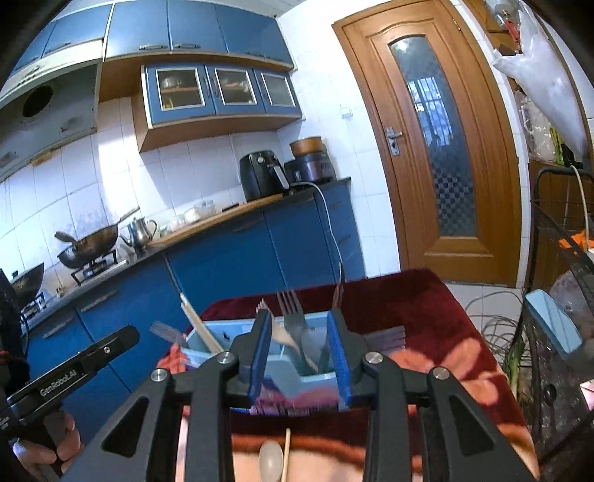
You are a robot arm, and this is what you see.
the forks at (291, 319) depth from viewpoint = 25 centimeters
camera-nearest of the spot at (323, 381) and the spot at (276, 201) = the spot at (323, 381)
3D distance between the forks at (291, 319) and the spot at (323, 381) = 8 centimeters
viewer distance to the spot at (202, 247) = 78 centimeters
